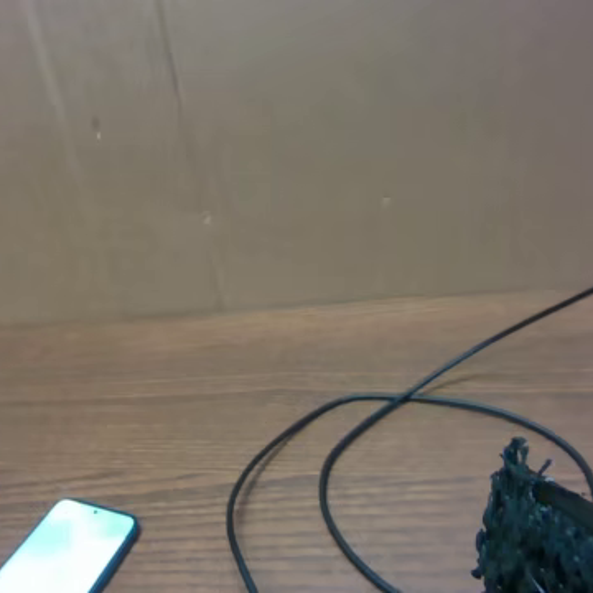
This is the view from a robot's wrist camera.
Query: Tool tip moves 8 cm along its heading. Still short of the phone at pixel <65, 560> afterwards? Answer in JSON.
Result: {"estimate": true}
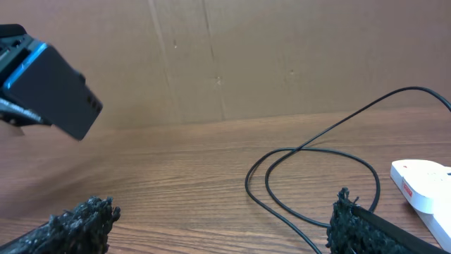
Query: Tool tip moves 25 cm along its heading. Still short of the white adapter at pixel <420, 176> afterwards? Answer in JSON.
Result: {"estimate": false}
